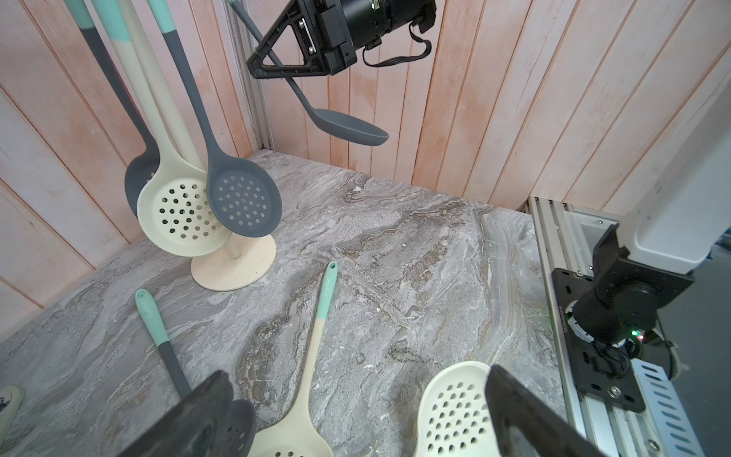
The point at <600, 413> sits 30 centimetres from the camera.
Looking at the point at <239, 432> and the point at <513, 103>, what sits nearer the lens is the point at <239, 432>.
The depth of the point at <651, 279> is 28 centimetres.
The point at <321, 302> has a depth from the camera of 38 centimetres.
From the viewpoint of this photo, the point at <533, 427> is 7 centimetres away.
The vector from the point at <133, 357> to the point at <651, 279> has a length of 62 centimetres.
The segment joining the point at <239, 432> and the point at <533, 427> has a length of 27 centimetres.
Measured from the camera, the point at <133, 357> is 33 centimetres away.
